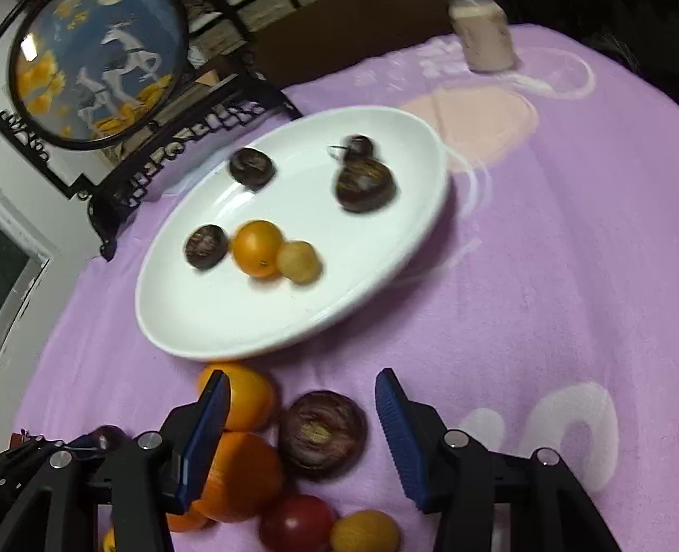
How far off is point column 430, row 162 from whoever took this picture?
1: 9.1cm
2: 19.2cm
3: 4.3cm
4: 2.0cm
2
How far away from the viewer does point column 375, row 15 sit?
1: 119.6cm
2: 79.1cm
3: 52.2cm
2
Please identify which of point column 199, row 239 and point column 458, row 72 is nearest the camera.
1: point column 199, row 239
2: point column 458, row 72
1
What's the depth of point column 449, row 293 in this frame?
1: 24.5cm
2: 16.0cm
2
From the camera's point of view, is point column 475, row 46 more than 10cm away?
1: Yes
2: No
1
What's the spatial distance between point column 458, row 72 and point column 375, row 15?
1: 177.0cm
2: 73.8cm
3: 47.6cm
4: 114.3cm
2
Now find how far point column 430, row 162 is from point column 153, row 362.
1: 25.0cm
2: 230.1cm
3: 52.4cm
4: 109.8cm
1
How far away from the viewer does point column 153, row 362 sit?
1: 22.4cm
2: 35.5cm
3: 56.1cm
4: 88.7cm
1
